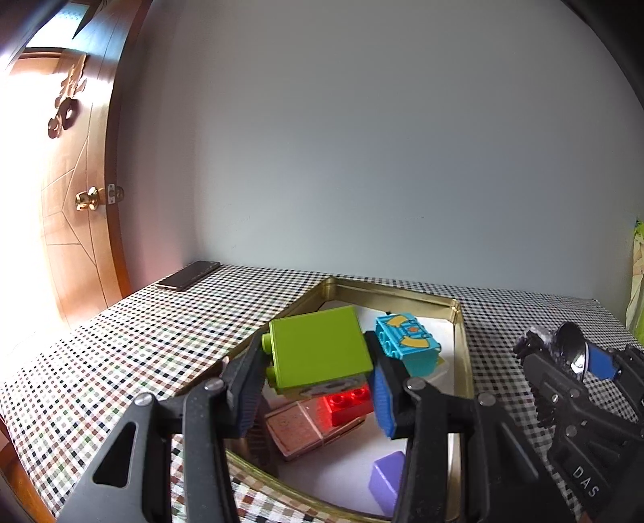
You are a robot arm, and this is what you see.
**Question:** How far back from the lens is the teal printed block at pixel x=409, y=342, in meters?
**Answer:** 0.184 meters

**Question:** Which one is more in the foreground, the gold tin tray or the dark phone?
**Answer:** the gold tin tray

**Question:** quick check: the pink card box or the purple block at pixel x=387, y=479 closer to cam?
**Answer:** the purple block

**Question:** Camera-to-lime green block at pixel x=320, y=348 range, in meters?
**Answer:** 0.109 meters

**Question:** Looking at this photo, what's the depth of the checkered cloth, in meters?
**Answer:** 0.232 meters

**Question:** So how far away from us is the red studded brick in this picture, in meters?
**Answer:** 0.151 meters

